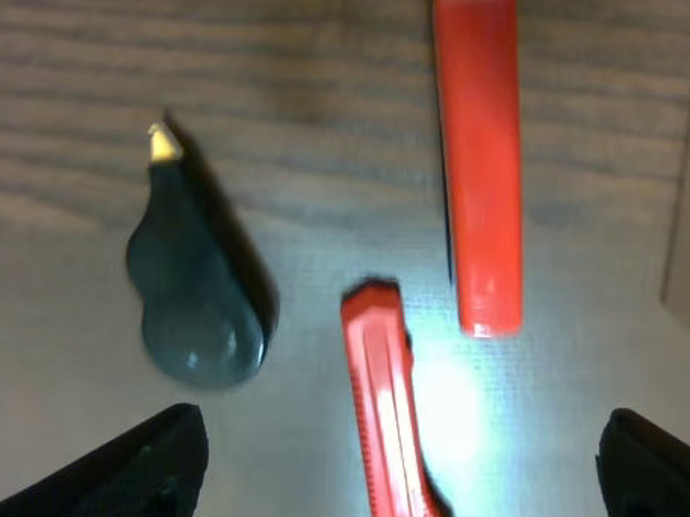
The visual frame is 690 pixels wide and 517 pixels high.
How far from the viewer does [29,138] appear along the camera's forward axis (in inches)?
7.18

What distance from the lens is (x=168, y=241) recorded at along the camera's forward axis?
0.17 m

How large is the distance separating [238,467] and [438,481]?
9.2 cm

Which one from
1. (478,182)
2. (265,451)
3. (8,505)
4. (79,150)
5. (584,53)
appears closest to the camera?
(8,505)

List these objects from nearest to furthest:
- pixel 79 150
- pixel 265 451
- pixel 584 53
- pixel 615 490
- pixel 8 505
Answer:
pixel 8 505 → pixel 615 490 → pixel 584 53 → pixel 79 150 → pixel 265 451

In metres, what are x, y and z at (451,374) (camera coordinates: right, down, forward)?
(0.045, 0.049, 0.203)

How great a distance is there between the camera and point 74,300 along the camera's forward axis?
204 millimetres

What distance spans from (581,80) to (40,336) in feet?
0.75

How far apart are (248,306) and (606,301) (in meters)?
0.14

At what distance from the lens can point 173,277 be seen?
0.17 meters

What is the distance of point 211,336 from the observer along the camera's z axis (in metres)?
0.18

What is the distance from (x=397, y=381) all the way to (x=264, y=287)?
0.06 m

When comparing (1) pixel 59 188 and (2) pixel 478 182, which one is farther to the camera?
(1) pixel 59 188

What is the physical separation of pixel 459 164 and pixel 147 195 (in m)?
0.12

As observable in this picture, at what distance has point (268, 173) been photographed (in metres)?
0.18

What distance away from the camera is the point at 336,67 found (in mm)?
164

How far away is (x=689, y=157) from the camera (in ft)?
0.53

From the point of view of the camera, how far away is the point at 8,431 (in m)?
0.23

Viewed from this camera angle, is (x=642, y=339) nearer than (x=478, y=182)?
No

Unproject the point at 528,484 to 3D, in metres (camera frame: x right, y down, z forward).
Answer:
(0.086, 0.106, 0.221)

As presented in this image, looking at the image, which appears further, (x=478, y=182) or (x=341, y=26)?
(x=341, y=26)

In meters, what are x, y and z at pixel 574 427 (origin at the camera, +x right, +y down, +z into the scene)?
(0.102, 0.075, 0.208)

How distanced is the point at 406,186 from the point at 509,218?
4.9cm
